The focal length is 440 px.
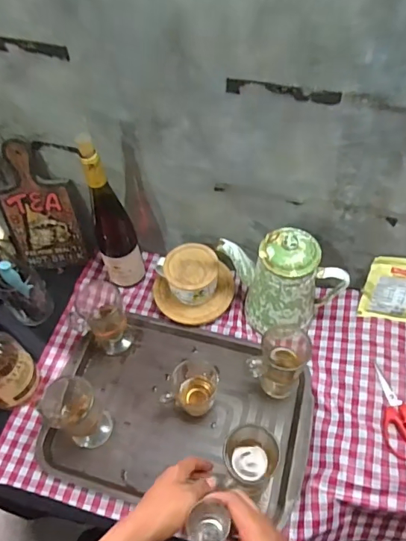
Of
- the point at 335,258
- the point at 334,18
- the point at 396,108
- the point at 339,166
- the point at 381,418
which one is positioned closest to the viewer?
the point at 334,18

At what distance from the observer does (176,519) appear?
48.0cm

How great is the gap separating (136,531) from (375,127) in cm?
54.7

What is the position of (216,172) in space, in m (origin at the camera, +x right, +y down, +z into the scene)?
(0.021, -0.157, 0.708)

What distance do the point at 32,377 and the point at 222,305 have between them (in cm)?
35.3

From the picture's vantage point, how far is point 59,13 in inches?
22.00

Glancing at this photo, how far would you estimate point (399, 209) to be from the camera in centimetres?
65.8

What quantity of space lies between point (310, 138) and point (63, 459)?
24.79 inches

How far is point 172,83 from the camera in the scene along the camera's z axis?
587 millimetres

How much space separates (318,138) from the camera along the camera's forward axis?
602 mm

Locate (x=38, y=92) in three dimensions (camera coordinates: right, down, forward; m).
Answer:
(-0.250, -0.271, 0.671)

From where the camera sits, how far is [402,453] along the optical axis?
0.666 meters

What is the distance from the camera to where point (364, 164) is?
613 millimetres

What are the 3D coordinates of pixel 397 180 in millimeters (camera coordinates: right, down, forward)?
(272, -126, 618)

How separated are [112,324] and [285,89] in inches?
18.17

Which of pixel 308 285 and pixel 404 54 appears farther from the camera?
pixel 308 285

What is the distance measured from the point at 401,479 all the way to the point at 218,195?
20.17 inches

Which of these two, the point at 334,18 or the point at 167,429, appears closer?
the point at 334,18

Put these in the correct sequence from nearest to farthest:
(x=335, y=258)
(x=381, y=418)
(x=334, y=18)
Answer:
(x=334, y=18) < (x=381, y=418) < (x=335, y=258)

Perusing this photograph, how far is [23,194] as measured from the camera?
0.812 m

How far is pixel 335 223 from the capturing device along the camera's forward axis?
2.357ft

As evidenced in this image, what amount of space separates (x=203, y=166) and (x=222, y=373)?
36.0 cm

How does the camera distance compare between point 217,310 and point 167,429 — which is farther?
point 217,310
